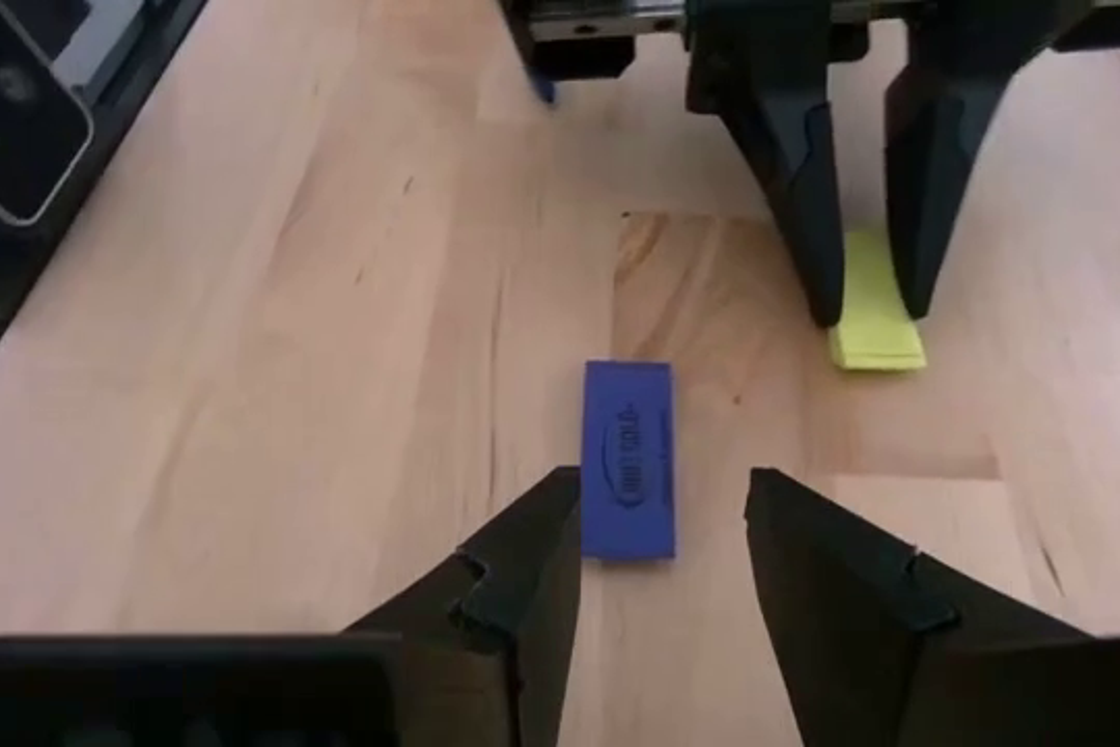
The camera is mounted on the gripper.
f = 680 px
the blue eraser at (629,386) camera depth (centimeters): 15.7
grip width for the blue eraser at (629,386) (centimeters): 2.0
